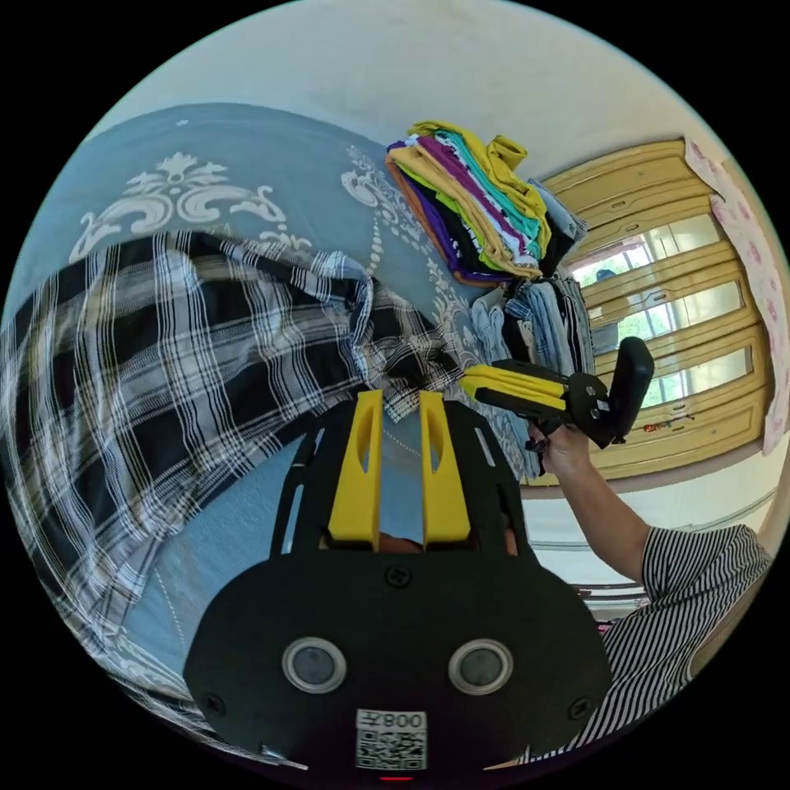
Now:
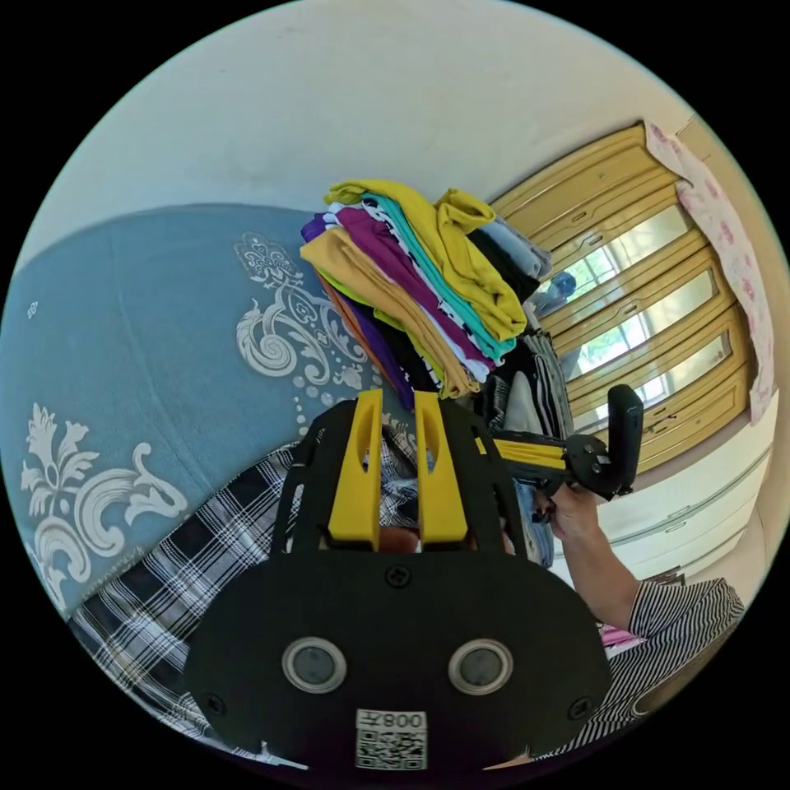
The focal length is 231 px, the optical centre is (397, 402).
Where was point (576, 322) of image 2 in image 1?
[609, 299]
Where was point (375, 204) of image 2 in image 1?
[445, 137]
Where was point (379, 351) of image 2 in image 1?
[436, 225]
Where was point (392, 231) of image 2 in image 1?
[455, 152]
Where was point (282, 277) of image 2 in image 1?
[371, 168]
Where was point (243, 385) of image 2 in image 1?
[341, 197]
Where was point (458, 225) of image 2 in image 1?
[503, 158]
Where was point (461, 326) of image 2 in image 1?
[499, 210]
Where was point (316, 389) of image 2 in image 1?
[388, 223]
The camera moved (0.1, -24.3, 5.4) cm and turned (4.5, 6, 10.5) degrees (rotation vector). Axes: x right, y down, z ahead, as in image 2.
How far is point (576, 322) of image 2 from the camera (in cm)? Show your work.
Same point in image 1: (609, 299)
Lens distortion: too large to triangulate
Depth ≈ 86.5 cm
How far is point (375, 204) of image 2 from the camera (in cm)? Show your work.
Same point in image 1: (445, 137)
Lens distortion: too large to triangulate
Depth ≈ 26.3 cm
